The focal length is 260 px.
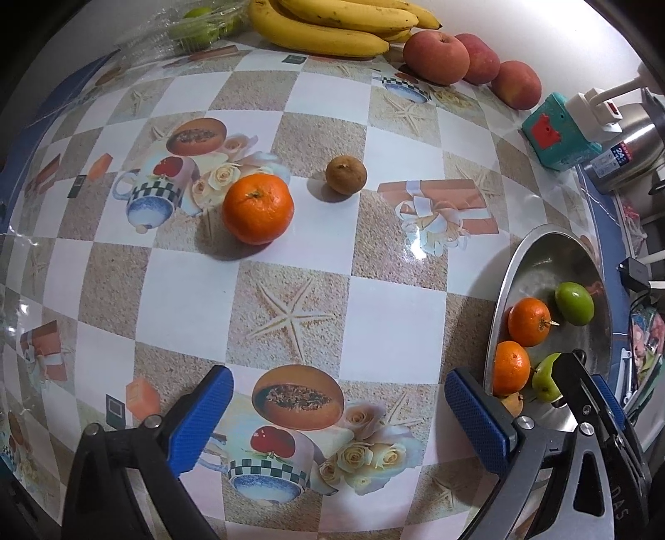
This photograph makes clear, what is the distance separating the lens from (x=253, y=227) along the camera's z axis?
0.120 m

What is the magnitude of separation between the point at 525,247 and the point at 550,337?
106mm

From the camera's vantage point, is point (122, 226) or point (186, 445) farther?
point (122, 226)

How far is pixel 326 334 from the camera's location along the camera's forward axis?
0.145 meters

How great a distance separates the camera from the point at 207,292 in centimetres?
13.7

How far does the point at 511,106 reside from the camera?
22.2cm

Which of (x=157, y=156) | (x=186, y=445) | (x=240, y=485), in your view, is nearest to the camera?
(x=186, y=445)

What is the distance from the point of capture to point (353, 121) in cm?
16.7

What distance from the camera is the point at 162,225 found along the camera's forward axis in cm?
13.7

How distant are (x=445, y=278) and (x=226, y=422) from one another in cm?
16.7

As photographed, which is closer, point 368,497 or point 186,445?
point 186,445

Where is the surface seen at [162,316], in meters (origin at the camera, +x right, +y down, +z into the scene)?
(-0.107, 0.015, 0.130)

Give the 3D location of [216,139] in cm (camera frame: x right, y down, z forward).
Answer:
(-8.9, -11.4, 15.0)

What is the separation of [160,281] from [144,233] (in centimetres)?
3.9

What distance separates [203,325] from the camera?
0.441ft

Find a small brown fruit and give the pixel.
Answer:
[346,175]

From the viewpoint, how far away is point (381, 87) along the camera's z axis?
179mm

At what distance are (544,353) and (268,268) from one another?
0.240m
